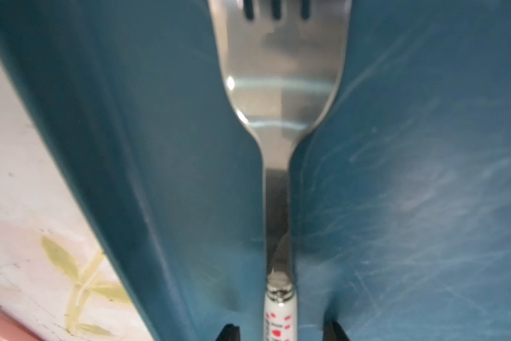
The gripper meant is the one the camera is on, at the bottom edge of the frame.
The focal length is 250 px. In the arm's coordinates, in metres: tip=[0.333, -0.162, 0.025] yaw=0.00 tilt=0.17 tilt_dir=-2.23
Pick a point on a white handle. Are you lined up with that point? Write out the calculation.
White handle: pixel (280, 312)
Where the gripper would land: (282, 338)
Gap right in the picture ~ 0.000 m
Gap up in the picture ~ 0.019 m
Picture right, in the arm's axes = (cos(yaw), sin(yaw)) = (cos(0.00), sin(0.00)) = (1.000, 0.000)
Picture up, in the arm's axes = (-sin(yaw), cos(yaw)) = (0.000, 1.000)
Move = gap right * picture right + gap up * picture up = 0.000 * (1.000, 0.000) + 0.019 * (0.000, 1.000) = (0.000, 0.019) m
Goal = tip + move = (0.333, -0.162) + (0.000, 0.019) = (0.333, -0.143) m
Length of the move = sqrt(0.000**2 + 0.019**2) = 0.019 m
Lined up (within 0.02 m)? 0.019 < 0.02, so yes
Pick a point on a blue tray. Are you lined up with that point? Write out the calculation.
Blue tray: pixel (469, 168)
Where the gripper would land: (282, 338)
Gap right in the picture ~ 0.042 m
Gap up in the picture ~ 0.068 m
Picture right, in the arm's axes = (cos(yaw), sin(yaw)) = (cos(0.00), sin(0.00)) = (1.000, 0.000)
Picture up, in the arm's axes = (-sin(yaw), cos(yaw)) = (0.000, 1.000)
Move = gap right * picture right + gap up * picture up = 0.042 * (1.000, 0.000) + 0.068 * (0.000, 1.000) = (0.042, 0.068) m
Goal = tip + move = (0.333, -0.162) + (0.042, 0.068) = (0.375, -0.094) m
Length of the move = sqrt(0.042**2 + 0.068**2) = 0.080 m
Lined up (within 0.02 m)? 0.080 >= 0.02, so no
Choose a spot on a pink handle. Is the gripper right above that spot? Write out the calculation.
Pink handle: pixel (0, 332)
Where the gripper would land: (282, 338)
Gap right in the picture ~ -0.161 m
Gap up in the picture ~ -0.043 m, ignoring height (the point only appears above the landing spot because of the viewpoint)
Picture right, in the arm's axes = (cos(yaw), sin(yaw)) = (cos(0.00), sin(0.00)) = (1.000, 0.000)
Picture up, in the arm's axes = (-sin(yaw), cos(yaw)) = (0.000, 1.000)
Move = gap right * picture right + gap up * picture up = -0.161 * (1.000, 0.000) + (-0.043) * (0.000, 1.000) = (-0.161, -0.043) m
Goal = tip + move = (0.333, -0.162) + (-0.161, -0.043) = (0.172, -0.205) m
Length of the move = sqrt((-0.161)**2 + (-0.043)**2) = 0.167 m
Lined up (within 0.02 m)? 0.167 >= 0.02, so no
